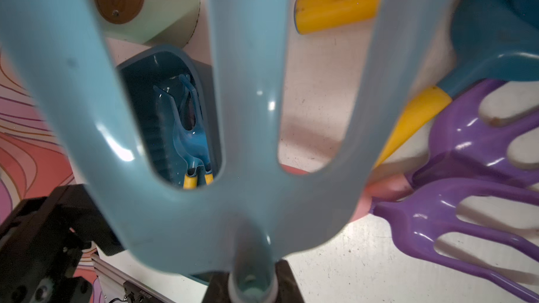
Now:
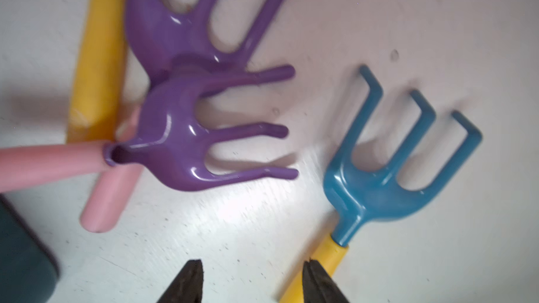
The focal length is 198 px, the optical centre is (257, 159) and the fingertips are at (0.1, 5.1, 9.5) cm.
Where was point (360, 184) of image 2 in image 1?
out of view
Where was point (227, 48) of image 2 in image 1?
[517, 163]
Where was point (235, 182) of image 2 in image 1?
[447, 265]
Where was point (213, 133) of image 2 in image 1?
[456, 222]
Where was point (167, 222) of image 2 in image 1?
[348, 253]
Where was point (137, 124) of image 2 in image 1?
[397, 192]
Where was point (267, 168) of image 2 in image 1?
[492, 272]
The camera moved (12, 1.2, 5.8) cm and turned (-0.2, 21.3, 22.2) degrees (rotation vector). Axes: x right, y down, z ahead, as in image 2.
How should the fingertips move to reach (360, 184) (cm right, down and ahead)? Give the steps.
Match in image 1: out of view, so can't triangulate
Estimated depth: about 12.8 cm
Right of the camera = (x - centre x) * depth / focal length = (360 - 257) * 12.8 / 198 = 6.7 cm
Down from the camera = (y - centre y) * depth / focal length = (184 - 159) * 12.8 / 198 = 1.6 cm
Offset = (right, down, depth) - fingertips = (6.7, 1.6, 12.8) - (0.1, 5.1, 9.5) = (6.6, -3.5, 3.3) cm
Between the fingers? no
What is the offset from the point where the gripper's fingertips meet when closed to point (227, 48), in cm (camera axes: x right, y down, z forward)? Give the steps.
Match in image 1: (517, 163)
Lens distortion: small
Without the rotation = (517, 163) rotated by (0.2, -21.3, -22.2) degrees = (368, 102)
Shift in x = 368 - 227 = 141 px
Pixels from centre = 368 - 257 = 111 px
Depth = (focal length * move right - pixels from centre * move ahead) / shift = (198 * 12 - 111 * 5.8) / 141 = (2376 - 643.8) / 141 = 1732.2 / 141 = 12.3 cm
Right of the camera: about -1.8 cm
Down from the camera: about -6.4 cm
Offset = (right, down, depth) - fingertips = (-1.8, -6.4, 12.3) - (0.1, 5.1, 9.5) = (-1.9, -11.5, 2.8) cm
Between the fingers? no
